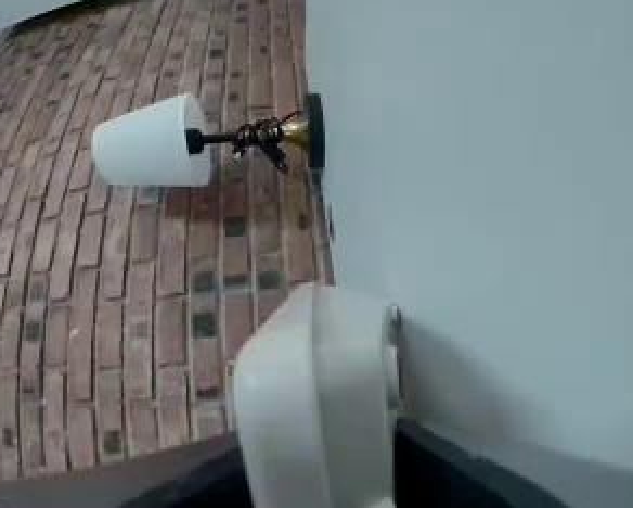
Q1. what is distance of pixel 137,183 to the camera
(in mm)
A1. 515 mm

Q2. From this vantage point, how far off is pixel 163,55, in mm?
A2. 787 mm

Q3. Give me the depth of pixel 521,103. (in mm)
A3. 81 mm

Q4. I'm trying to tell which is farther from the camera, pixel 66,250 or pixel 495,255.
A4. pixel 66,250

